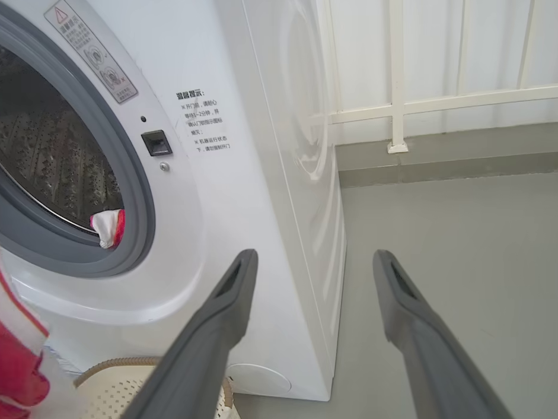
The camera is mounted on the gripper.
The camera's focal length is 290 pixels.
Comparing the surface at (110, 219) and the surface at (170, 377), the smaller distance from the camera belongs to the surface at (170, 377).
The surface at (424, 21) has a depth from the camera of 98.4 centimeters.
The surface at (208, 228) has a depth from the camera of 29.9 centimeters.
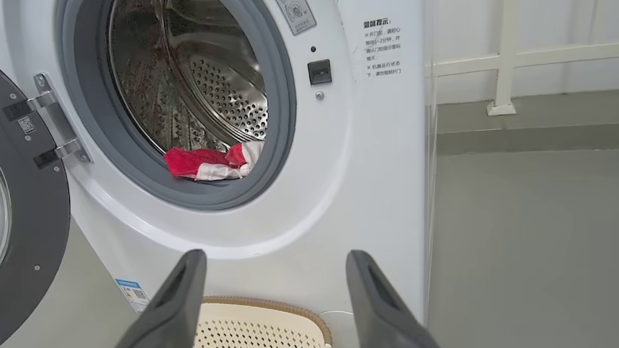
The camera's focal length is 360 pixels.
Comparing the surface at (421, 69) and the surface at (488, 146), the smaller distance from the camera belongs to the surface at (421, 69).
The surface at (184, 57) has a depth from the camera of 82.2 centimeters.
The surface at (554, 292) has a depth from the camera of 65.5 centimeters.
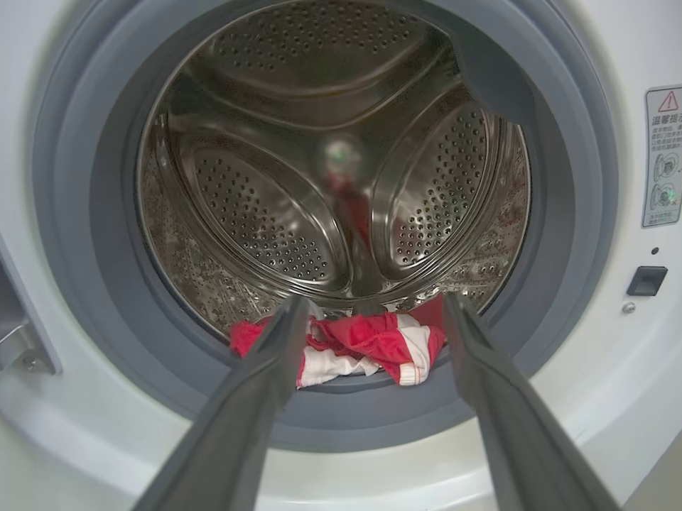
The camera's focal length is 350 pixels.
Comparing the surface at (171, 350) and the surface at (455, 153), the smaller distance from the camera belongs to the surface at (171, 350).
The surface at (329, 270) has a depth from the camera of 61.4 centimeters.
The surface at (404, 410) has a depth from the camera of 28.0 centimeters.
